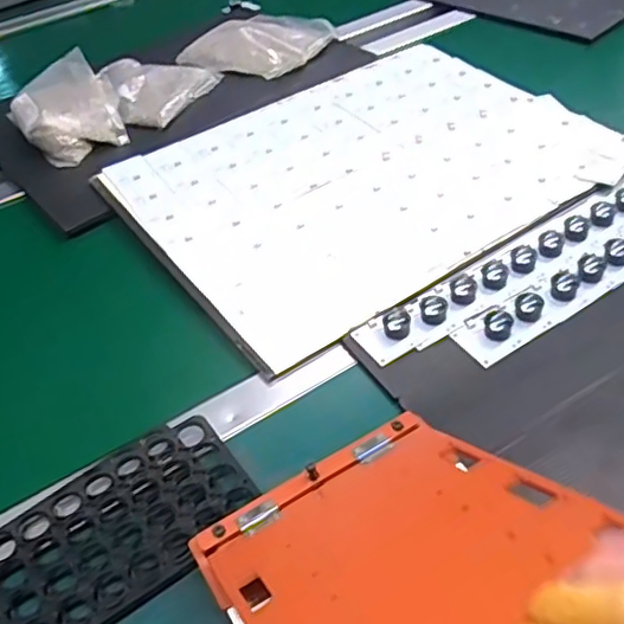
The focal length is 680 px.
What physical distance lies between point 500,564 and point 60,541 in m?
0.293

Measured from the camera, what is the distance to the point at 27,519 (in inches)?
18.28

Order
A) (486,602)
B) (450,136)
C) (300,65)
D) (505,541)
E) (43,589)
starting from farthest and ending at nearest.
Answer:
(300,65) > (450,136) > (43,589) > (505,541) > (486,602)

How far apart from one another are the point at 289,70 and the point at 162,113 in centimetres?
17.4

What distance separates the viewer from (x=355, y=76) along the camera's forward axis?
34.09 inches

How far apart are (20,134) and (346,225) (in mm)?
436

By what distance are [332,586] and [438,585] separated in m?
0.054

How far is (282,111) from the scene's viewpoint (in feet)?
2.694

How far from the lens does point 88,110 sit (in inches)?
31.70

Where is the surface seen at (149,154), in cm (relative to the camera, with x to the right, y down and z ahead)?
(-18.3, -17.8, 77.5)

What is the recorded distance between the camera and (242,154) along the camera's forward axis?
2.485ft

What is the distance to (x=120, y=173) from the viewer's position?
2.467ft

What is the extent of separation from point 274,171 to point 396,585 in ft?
1.677

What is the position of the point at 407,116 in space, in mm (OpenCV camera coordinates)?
(111, -225, 786)

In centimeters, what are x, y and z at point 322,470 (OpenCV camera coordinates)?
(0.7, 10.0, 43.0)

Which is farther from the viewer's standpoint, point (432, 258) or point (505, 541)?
point (432, 258)

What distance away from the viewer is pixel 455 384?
1.683 ft

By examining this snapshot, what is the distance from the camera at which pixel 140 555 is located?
1.439 ft

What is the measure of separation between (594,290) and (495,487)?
27.4 centimetres

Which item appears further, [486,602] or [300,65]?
[300,65]

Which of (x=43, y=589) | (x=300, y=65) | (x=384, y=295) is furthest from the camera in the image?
(x=300, y=65)

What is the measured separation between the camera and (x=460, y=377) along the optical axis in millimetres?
519

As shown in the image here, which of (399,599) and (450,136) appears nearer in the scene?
(399,599)
